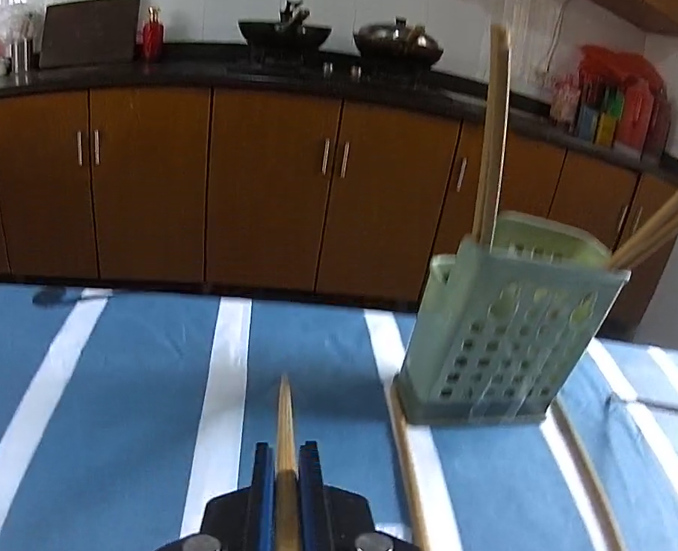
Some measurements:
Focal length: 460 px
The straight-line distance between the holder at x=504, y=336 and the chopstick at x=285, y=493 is 21cm.
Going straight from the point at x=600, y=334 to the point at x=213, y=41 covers 202cm.
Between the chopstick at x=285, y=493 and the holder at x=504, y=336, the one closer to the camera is the chopstick.
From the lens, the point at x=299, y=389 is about 32cm away.
